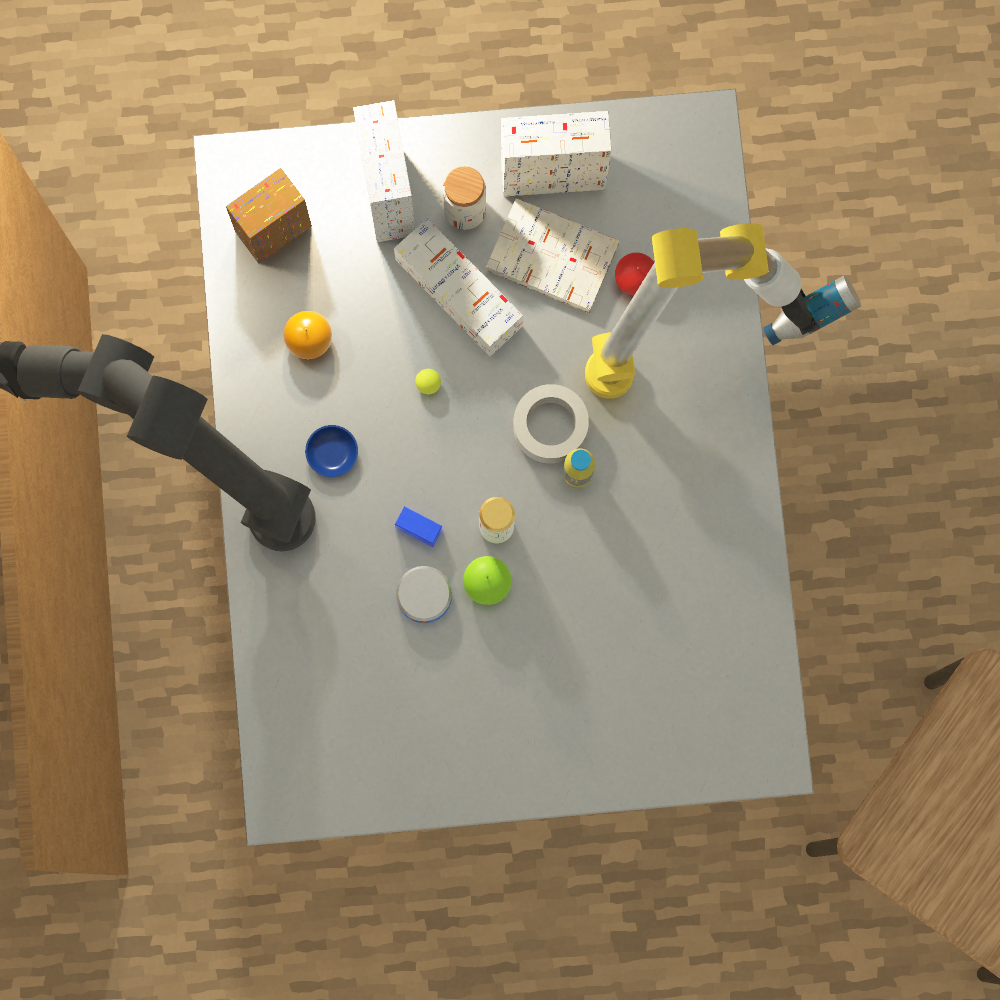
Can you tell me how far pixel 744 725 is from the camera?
386.7 centimetres

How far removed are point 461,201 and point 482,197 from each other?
38mm

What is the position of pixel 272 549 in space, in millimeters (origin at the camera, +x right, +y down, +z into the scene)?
(-350, 76, 3894)

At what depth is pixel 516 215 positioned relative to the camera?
12.999 ft

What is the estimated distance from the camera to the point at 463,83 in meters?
4.849

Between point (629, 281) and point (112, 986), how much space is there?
1657 mm

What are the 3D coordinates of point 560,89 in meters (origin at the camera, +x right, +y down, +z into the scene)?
(0.116, -0.786, 4.848)

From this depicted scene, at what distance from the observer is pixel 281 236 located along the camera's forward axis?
12.867 ft

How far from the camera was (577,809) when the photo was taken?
12.618 ft

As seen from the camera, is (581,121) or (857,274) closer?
(581,121)

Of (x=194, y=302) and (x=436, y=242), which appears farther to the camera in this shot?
(x=194, y=302)

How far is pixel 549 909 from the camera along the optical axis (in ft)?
15.121

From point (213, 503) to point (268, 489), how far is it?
1089mm

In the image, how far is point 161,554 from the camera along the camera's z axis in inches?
185.24

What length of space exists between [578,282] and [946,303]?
1.110 metres

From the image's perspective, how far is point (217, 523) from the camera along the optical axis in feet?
15.468

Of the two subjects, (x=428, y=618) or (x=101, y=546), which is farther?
(x=101, y=546)
